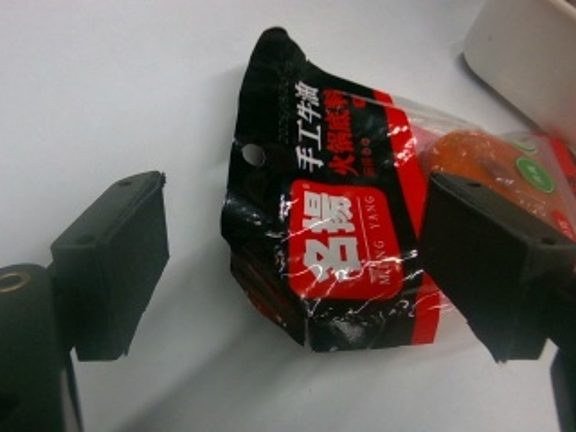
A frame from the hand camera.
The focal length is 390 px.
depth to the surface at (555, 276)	7.4 centimetres
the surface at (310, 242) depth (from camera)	11.7 centimetres
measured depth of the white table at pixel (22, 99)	12.9 centimetres
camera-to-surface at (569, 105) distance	18.0 centimetres
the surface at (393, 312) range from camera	11.2 centimetres
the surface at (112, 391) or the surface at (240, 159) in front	The surface at (112, 391)
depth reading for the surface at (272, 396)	10.5 centimetres
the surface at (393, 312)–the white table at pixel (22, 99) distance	14.0 centimetres
